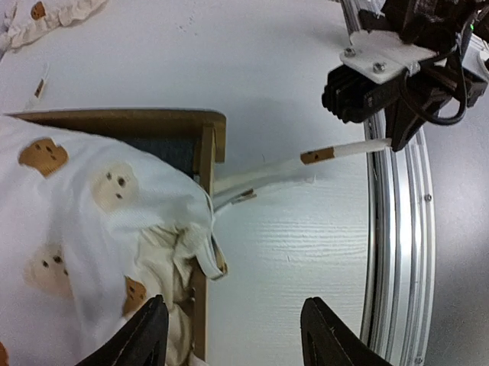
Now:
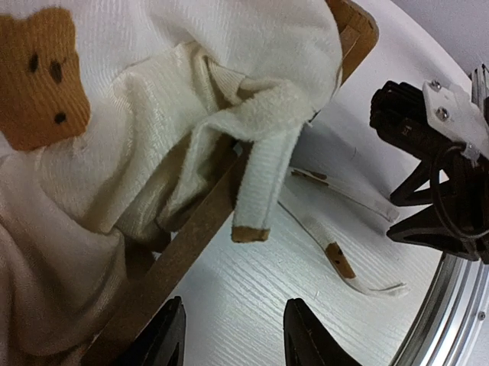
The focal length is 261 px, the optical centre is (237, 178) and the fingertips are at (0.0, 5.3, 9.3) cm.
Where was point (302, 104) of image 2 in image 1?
[203, 230]
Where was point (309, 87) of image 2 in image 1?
[201, 221]
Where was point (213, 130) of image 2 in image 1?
[181, 258]
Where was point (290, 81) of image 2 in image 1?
[193, 222]
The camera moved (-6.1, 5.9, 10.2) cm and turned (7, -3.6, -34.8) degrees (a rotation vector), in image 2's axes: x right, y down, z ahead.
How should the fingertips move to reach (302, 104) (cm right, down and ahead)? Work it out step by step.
In image 1: (203, 230)
Lens distortion: small
With the camera's turn undone = (203, 230) rotated by (-7, 3.6, 34.8) degrees = (185, 237)
Shift in y = 237 − 104 = 133 px
Pixels from centre = 237 − 178 = 59 px
Depth = (focal length × move down − pixels from centre × move ahead) / shift = (261 × 5.9 − 59 × 10.2) / 133 = (1539.9 − 601.8) / 133 = 938.1 / 133 = 7.1 cm
Right of the camera ≈ 1.9 cm
Down from the camera ≈ -2.1 cm
From the fingertips = (right, down, depth) − fingertips = (1.9, -2.1, 7.1) − (0.0, 5.3, 9.3) = (1.9, -7.4, -2.2) cm
Between the fingers? no
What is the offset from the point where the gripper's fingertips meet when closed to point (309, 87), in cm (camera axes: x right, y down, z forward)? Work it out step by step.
In image 1: (201, 221)
Lens distortion: small
With the camera's turn undone = (201, 221) rotated by (-7, 3.6, 34.8) degrees = (188, 228)
Shift in y = 228 − 87 = 141 px
Pixels from centre = 228 − 178 = 50 px
Depth = (focal length × move down − pixels from centre × move ahead) / shift = (261 × 5.9 − 50 × 10.2) / 141 = (1539.9 − 510) / 141 = 1029.9 / 141 = 7.3 cm
Right of the camera ≈ 2.2 cm
Down from the camera ≈ -2.7 cm
From the fingertips = (right, down, depth) − fingertips = (2.2, -2.7, 7.3) − (0.0, 5.3, 9.3) = (2.2, -8.0, -2.0) cm
Between the fingers? no
